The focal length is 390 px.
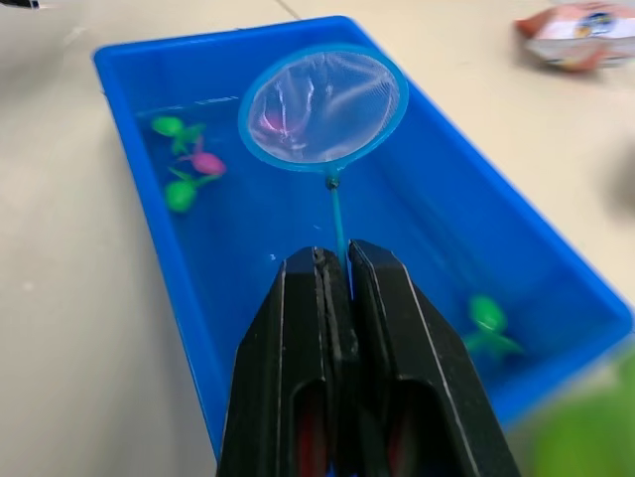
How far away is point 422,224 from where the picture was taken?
0.28 meters

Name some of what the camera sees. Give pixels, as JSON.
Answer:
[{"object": "net", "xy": [324, 108]}]

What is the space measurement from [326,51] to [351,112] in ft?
0.13

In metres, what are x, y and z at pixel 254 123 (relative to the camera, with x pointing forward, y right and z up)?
(0.179, -0.029, 0.051)

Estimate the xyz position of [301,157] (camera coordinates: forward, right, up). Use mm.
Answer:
(170, -7, 34)

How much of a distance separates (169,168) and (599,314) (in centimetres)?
27.2

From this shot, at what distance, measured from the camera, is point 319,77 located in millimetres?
185

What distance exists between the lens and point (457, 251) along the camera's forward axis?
0.857 feet

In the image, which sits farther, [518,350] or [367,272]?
[518,350]

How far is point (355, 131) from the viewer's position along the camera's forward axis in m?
0.17

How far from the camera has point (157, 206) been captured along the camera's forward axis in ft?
0.64

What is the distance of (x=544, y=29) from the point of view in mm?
461

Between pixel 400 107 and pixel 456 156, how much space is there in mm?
93

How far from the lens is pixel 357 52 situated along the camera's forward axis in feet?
0.60

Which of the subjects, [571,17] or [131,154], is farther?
[571,17]

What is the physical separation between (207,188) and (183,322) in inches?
5.42

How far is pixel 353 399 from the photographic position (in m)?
0.06

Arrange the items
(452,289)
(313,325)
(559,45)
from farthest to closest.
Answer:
(559,45), (452,289), (313,325)
